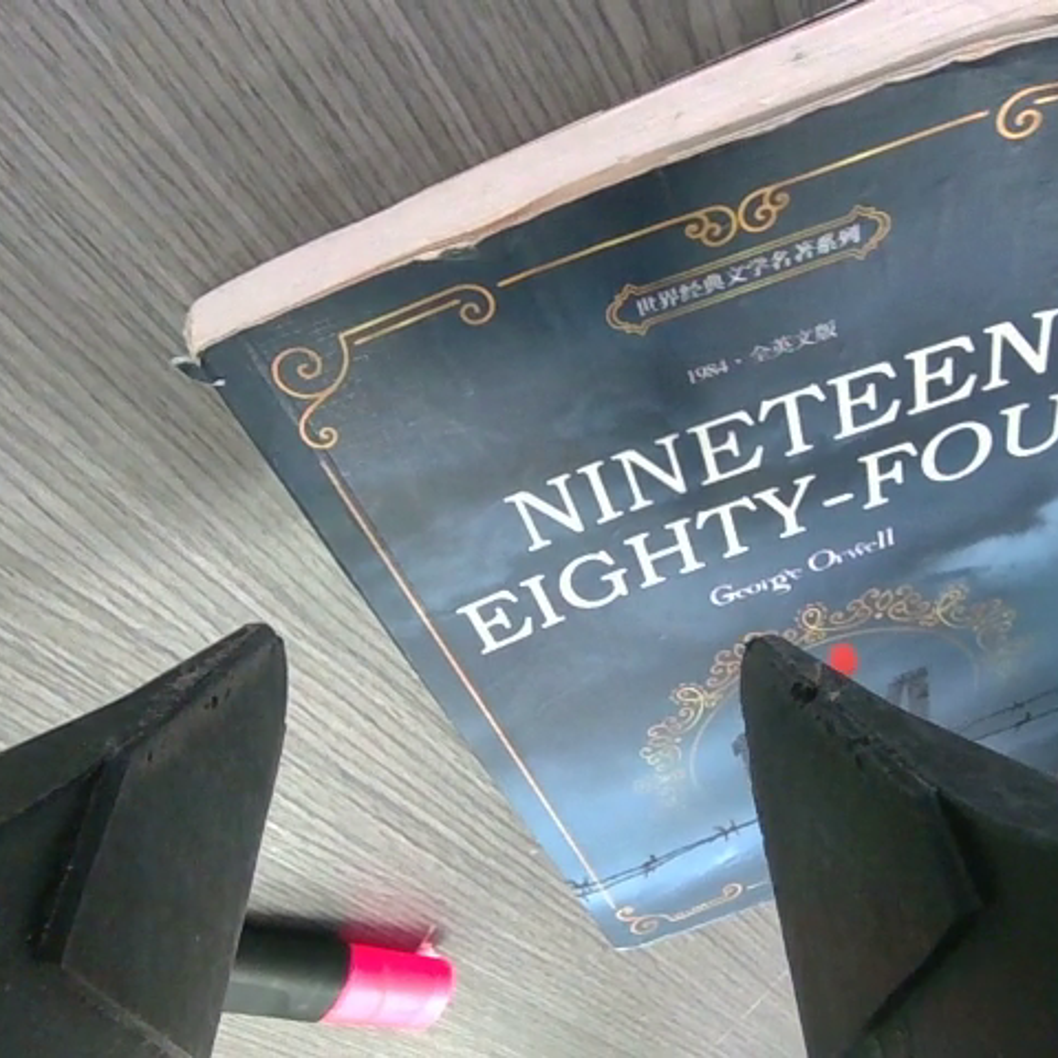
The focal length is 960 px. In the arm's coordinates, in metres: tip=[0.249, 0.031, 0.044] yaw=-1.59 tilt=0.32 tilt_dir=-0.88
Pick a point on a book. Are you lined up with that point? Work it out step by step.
Book: pixel (827, 419)
Where the gripper would land: (491, 592)
Gap right in the image ≈ 0.054 m
Gap up in the image ≈ 0.027 m
Image right, in the arm's axes = (cos(yaw), sin(yaw)) = (cos(-1.59), sin(-1.59)) = (-0.019, -1.000)
Image up, in the arm's axes = (-sin(yaw), cos(yaw)) = (1.000, -0.019)
Move = gap right · image right + gap up · image up = 0.054 · (-0.019, -1.000) + 0.027 · (1.000, -0.019) = (0.026, -0.055) m
New position = tip + move = (0.249, 0.031) + (0.026, -0.055) = (0.275, -0.024) m
Length of the move = √(0.026² + (-0.055)²) = 0.061 m
Lined up (within 0.02 m)? 0.061 ≥ 0.02, so no
